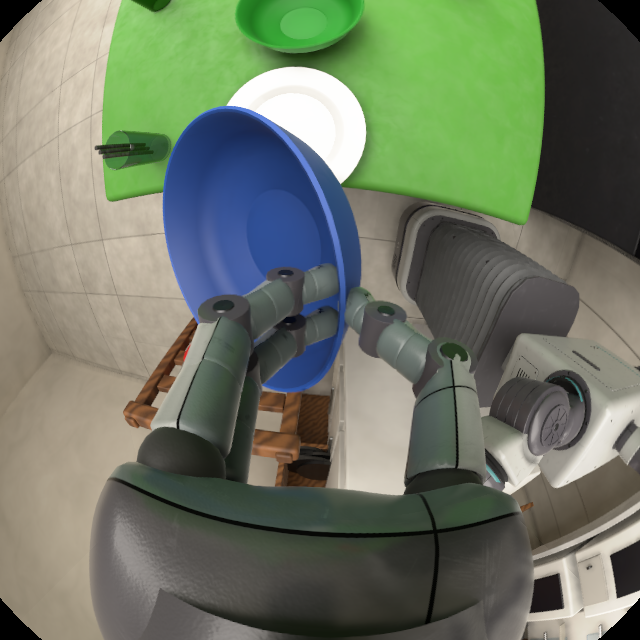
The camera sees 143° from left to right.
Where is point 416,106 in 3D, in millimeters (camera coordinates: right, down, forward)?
(169, -374, 315)

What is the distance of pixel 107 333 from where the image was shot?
5.745 feet

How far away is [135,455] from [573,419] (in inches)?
91.33

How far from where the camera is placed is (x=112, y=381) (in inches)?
76.72

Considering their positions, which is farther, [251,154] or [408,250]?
[408,250]

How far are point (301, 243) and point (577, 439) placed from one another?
465mm

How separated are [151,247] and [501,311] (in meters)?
1.74

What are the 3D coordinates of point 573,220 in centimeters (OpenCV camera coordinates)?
(104.7, -41.1, 62.2)

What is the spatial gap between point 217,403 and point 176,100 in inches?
22.70

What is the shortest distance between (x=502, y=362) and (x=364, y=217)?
921 mm

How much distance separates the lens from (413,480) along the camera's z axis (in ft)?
0.17

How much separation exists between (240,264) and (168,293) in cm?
154.7

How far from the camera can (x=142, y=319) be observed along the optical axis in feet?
5.34

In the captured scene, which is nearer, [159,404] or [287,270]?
[287,270]

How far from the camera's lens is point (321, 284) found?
0.11 meters

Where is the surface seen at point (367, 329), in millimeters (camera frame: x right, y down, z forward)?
(19, 4, 103)

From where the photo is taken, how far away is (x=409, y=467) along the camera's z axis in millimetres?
54

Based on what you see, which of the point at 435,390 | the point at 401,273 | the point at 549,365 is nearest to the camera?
the point at 435,390

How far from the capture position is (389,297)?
4.680 feet

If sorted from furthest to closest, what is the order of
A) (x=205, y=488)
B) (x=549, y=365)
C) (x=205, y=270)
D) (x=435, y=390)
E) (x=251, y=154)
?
(x=549, y=365)
(x=205, y=270)
(x=251, y=154)
(x=435, y=390)
(x=205, y=488)

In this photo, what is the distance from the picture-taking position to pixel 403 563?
0.76 inches

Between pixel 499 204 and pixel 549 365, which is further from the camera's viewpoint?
pixel 499 204

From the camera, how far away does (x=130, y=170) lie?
1.261ft
